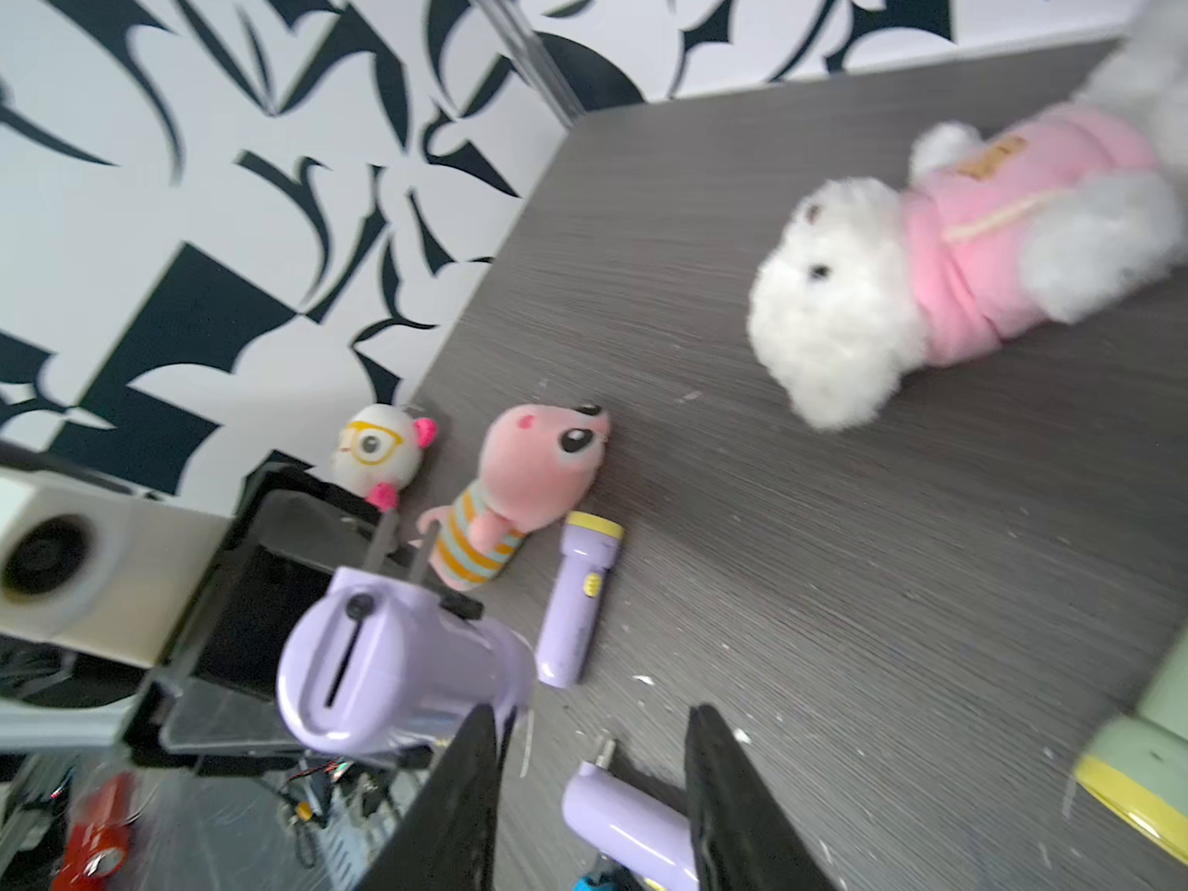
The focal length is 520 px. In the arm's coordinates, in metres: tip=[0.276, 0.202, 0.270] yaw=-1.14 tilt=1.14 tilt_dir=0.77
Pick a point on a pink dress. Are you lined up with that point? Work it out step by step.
Pink dress: at (972, 205)
Going straight down, the gripper lands at: (886, 770)
Gap right in the picture: about 0.119 m
Gap up in the picture: about 0.231 m
Picture right, in the arm's axes = (cos(yaw), sin(yaw)) = (cos(-1.14), sin(-1.14)) = (0.418, -0.909)
Picture up, in the arm's axes = (-sin(yaw), cos(yaw)) = (0.909, 0.418)
Move = gap right * picture right + gap up * picture up = 0.119 * (0.418, -0.909) + 0.231 * (0.909, 0.418) = (0.260, -0.012) m
New position = tip + move = (0.276, 0.202) + (0.260, -0.012) = (0.536, 0.190) m
Length of the move = sqrt(0.260^2 + (-0.012)^2) = 0.260 m
Lined up (within 0.02 m)? 0.260 >= 0.02, so no
